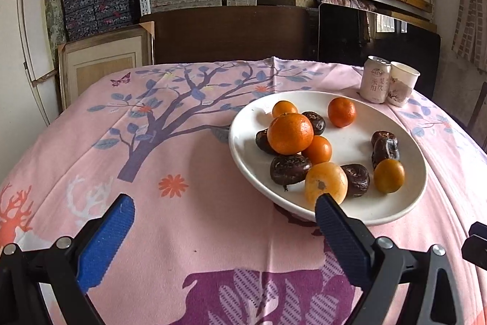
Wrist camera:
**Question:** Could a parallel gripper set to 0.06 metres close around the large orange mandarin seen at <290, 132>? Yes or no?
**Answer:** Yes

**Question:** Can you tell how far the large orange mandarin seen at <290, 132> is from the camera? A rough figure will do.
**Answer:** Roughly 0.20 metres

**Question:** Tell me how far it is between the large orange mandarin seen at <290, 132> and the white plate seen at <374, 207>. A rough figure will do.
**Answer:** Roughly 0.12 metres

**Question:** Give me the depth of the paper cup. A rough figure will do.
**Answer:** Roughly 0.33 metres

